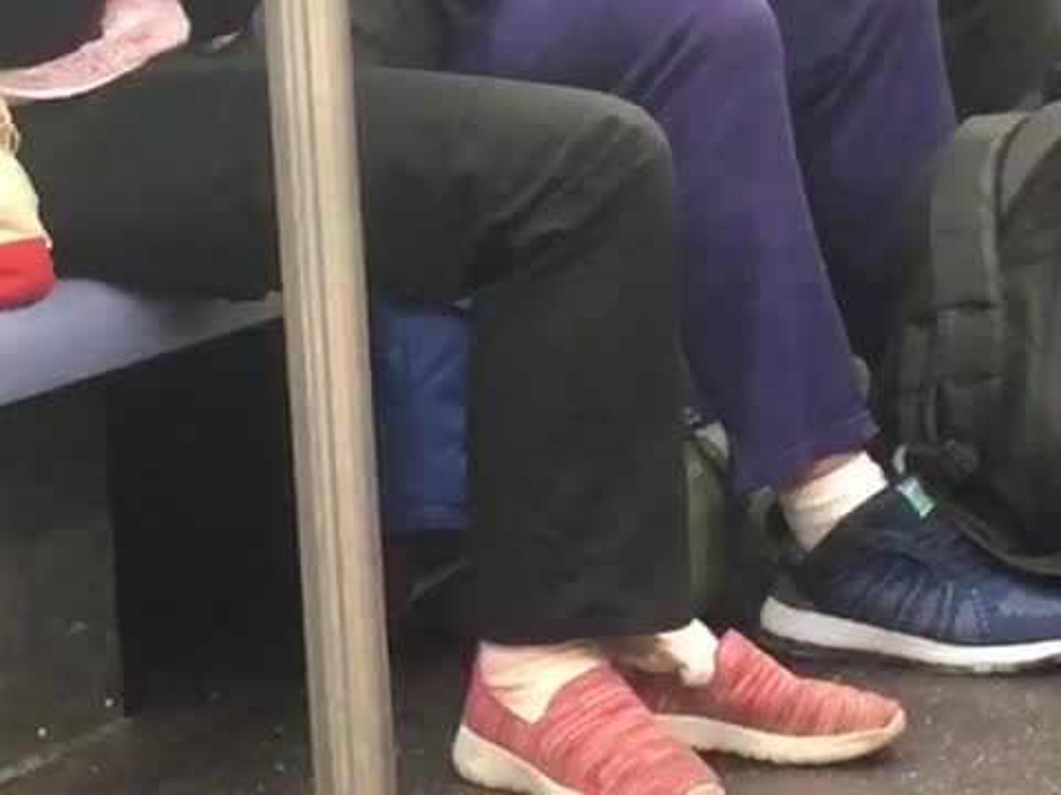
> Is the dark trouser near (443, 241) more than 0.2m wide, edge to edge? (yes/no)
Yes.
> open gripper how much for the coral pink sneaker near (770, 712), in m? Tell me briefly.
Looks like 0.08m.
